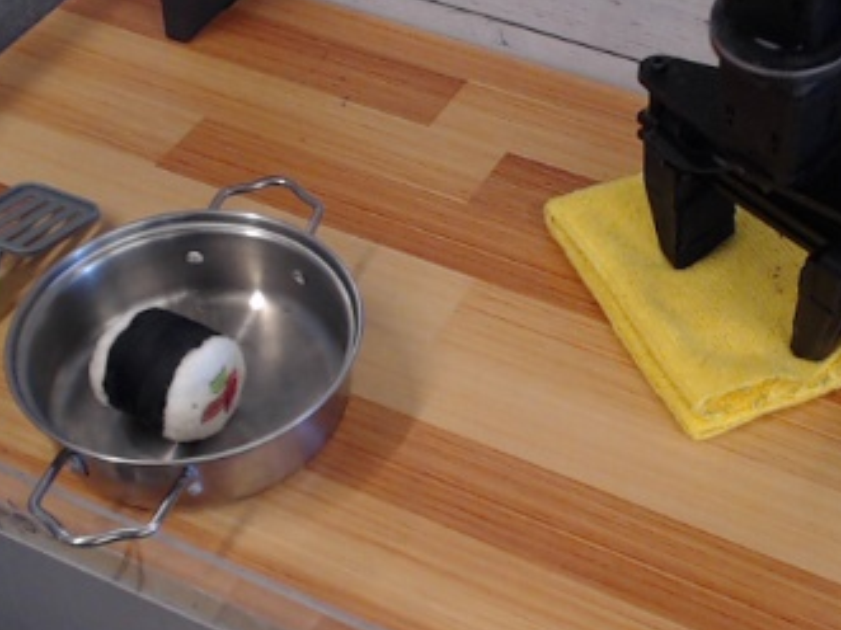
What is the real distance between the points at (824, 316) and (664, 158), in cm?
6.6
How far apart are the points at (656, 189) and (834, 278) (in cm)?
6.9
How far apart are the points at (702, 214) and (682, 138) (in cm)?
3.2
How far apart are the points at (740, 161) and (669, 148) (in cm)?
3.2
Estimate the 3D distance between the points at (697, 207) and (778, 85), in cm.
8.9
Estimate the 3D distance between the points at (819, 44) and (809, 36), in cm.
0.5
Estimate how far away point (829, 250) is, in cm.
42.9
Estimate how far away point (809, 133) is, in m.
0.409
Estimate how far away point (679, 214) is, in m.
0.468
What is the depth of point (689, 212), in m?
0.471
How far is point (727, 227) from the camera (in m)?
0.493
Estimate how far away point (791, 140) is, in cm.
40.7
